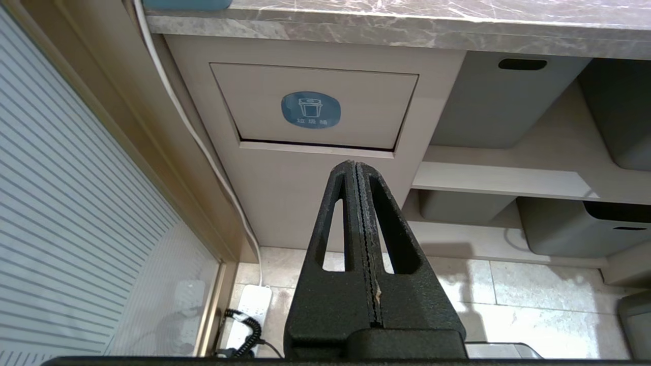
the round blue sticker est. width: 10 cm
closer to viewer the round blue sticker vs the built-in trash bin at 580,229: The round blue sticker
